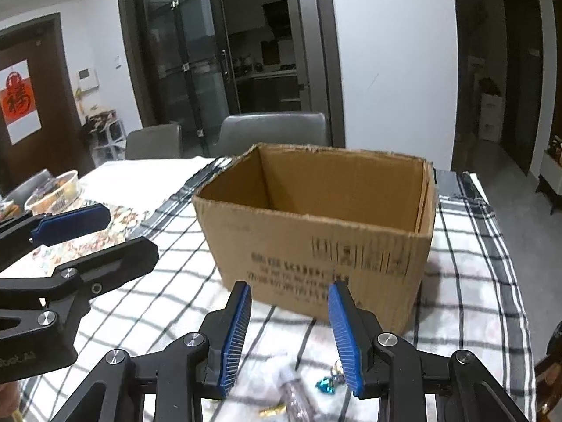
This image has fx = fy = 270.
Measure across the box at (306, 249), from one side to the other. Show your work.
Physical size ≈ 20.2 cm
Edges: (296, 312), (324, 147)
Apparent size = sqrt((324 - 296)^2 + (312 - 147)^2) = 167 px
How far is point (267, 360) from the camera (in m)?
0.26
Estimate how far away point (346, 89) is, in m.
1.24
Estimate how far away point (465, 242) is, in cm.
36.2
